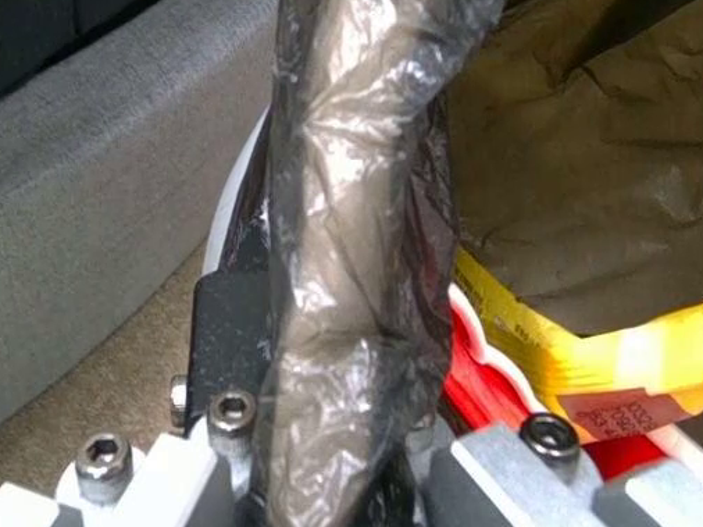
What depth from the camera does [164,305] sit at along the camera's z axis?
528mm

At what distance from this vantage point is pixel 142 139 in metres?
0.39

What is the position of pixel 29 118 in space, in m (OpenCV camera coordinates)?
(-0.177, -0.059, 0.346)

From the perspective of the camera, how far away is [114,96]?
37.5cm

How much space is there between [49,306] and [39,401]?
81 mm

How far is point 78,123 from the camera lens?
1.178ft

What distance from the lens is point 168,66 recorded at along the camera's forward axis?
40.0 cm

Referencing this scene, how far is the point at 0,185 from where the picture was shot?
32.7 cm

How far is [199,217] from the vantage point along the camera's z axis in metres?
0.52

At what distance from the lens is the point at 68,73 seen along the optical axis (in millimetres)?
367

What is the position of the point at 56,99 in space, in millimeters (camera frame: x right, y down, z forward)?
(-166, -69, 358)

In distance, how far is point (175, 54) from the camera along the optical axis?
404mm

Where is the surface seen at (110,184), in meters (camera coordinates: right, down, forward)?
(-0.145, -0.035, 0.390)
